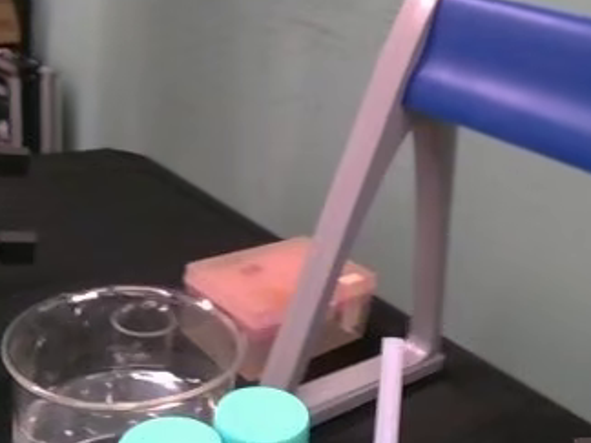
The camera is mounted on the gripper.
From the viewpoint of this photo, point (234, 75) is 121.1 cm away.
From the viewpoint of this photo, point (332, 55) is 101.5 cm away.
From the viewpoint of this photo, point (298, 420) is 25.8 cm away.
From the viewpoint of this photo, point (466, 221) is 87.1 cm away.
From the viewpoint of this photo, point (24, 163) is 46.8 cm away.
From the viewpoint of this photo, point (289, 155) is 112.8 cm away.
